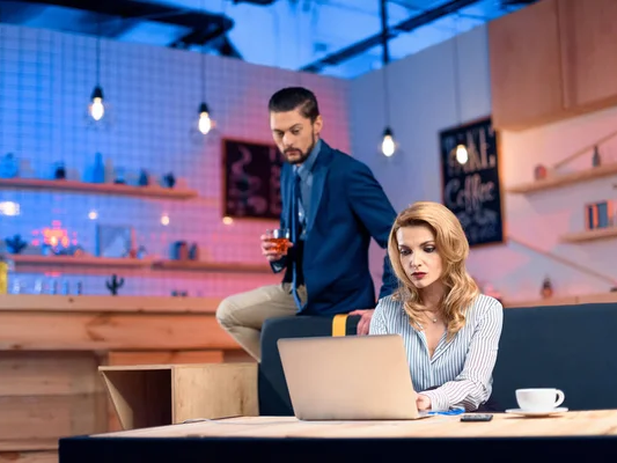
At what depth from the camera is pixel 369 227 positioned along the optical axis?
11.6ft

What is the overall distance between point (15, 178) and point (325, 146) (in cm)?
403

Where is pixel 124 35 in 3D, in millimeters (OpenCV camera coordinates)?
(-1664, -1774, 8092)

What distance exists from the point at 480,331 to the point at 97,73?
5.75 metres

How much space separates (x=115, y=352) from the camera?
434 cm

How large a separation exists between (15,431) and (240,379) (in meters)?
1.28

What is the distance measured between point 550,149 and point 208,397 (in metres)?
4.15

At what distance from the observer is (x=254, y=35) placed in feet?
27.6

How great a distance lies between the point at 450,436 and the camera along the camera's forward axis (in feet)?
4.77

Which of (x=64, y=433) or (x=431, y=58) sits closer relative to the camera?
(x=64, y=433)

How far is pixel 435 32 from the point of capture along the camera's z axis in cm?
828

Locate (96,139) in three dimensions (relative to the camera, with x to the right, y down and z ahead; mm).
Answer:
(-1776, -771, 7502)

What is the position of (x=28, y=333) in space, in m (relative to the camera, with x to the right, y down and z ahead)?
(-1.32, 0.48, 4.20)

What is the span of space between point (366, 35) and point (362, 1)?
41 cm

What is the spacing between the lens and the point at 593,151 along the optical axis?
647 cm

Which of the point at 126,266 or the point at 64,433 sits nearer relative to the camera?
the point at 64,433

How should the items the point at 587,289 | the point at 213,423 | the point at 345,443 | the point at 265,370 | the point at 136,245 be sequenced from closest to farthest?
1. the point at 345,443
2. the point at 213,423
3. the point at 265,370
4. the point at 587,289
5. the point at 136,245

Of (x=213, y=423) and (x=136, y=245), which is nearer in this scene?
(x=213, y=423)

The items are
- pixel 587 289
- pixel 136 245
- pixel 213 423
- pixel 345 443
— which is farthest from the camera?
pixel 136 245

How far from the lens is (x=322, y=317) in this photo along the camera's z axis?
354cm

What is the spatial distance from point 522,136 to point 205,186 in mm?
2787

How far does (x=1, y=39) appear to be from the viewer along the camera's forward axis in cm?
726

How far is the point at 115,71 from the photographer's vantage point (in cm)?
767
